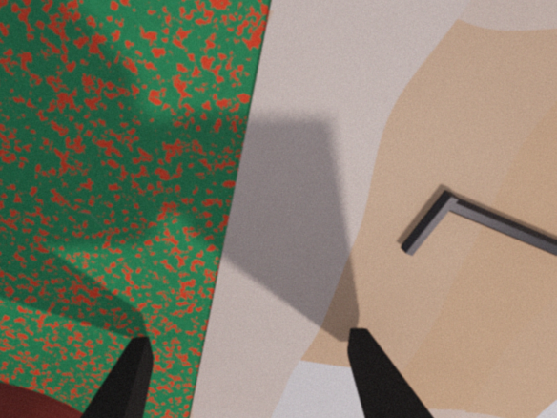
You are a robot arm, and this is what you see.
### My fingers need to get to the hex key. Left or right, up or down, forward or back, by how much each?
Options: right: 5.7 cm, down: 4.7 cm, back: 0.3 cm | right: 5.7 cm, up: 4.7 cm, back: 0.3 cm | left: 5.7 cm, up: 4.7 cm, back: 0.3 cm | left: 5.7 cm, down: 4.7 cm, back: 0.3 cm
right: 5.7 cm, up: 4.7 cm, back: 0.3 cm

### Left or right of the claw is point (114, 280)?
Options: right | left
left

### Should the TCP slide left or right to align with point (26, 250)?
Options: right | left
left

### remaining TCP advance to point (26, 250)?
0.7 cm

